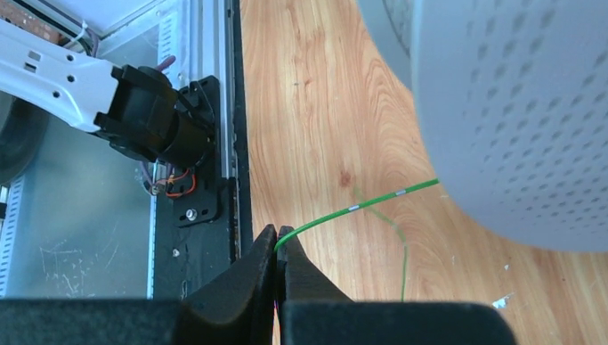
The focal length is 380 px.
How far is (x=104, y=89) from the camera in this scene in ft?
1.140

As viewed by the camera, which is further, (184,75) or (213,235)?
(184,75)

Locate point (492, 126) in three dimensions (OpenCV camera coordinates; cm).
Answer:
(3.7, -0.9, 7.7)

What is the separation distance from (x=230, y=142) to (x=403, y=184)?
0.225 metres

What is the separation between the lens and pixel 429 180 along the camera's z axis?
351 millimetres

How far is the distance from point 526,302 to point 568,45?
0.934 ft

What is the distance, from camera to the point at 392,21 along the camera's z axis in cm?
11.9

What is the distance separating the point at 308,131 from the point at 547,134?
1.164ft

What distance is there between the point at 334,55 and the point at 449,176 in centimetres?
37.9

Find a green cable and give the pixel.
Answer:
[367,203]

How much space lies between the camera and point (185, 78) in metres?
0.552

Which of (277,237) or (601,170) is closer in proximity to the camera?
(601,170)

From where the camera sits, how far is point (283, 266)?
0.329 feet

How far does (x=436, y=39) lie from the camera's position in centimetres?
6.2

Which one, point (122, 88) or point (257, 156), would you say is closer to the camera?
point (122, 88)

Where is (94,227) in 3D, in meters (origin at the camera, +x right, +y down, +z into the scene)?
(-0.308, 0.081, 0.552)

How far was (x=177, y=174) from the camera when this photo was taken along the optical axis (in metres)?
0.487

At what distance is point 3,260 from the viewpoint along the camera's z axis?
0.645 m
